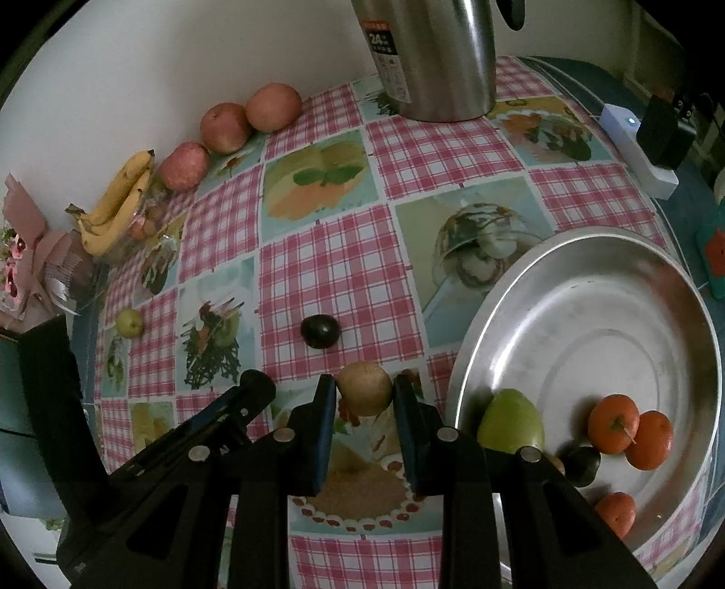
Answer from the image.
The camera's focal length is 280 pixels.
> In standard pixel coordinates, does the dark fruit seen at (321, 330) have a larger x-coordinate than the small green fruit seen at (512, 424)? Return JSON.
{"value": "no"}
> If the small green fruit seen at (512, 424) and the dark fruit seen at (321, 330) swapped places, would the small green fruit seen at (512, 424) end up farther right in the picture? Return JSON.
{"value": "no"}
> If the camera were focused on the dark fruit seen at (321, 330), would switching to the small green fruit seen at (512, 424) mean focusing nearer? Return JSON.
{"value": "yes"}
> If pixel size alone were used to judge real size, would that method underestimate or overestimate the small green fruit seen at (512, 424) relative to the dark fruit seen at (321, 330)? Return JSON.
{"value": "overestimate"}
